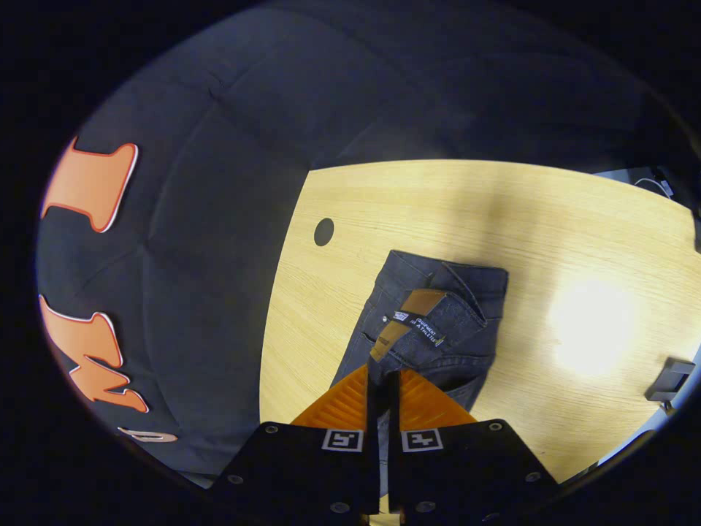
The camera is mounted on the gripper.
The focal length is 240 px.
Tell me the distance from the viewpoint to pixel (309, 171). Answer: approximately 20.9 inches
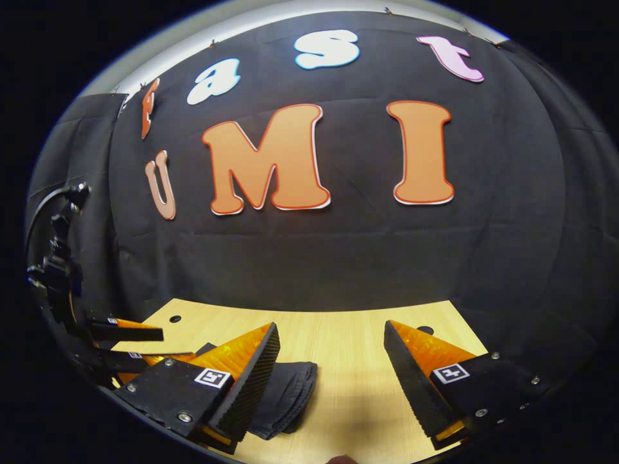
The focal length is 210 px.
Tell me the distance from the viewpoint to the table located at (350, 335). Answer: approximately 20.3 inches
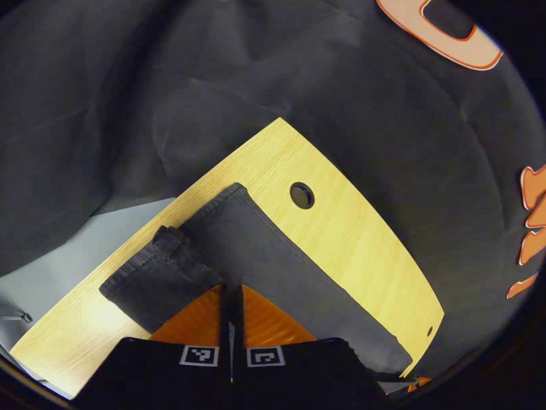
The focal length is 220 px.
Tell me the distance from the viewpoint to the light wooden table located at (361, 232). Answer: approximately 16.8 inches
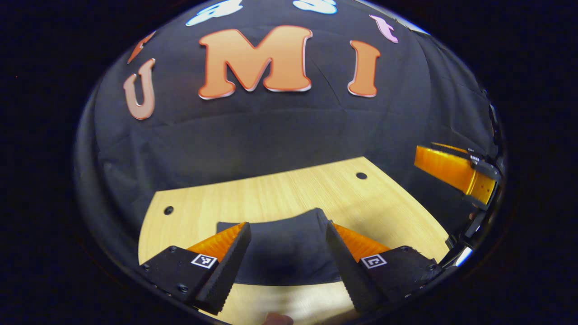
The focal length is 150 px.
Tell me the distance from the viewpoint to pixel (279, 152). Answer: approximately 23.2 inches
